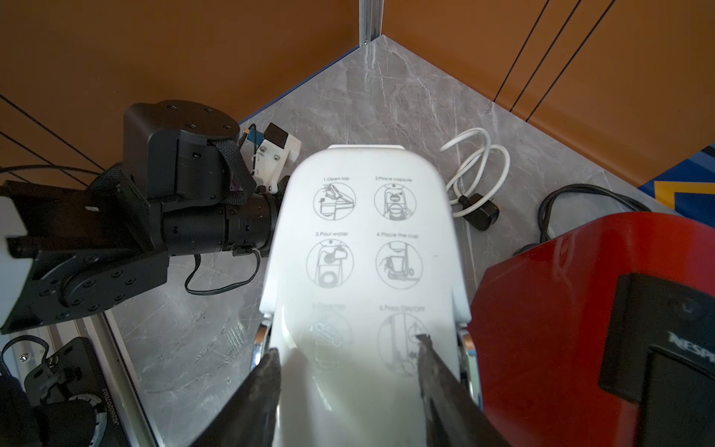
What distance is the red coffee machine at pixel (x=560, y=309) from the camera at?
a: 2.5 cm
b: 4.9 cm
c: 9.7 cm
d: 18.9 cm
d
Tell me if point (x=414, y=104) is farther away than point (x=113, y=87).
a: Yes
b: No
a
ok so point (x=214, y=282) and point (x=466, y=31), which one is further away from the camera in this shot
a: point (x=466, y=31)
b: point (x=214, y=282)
a
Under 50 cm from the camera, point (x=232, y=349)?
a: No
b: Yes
b
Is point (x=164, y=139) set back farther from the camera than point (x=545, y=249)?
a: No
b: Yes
a
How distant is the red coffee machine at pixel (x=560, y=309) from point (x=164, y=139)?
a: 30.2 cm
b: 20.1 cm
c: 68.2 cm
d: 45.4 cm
a
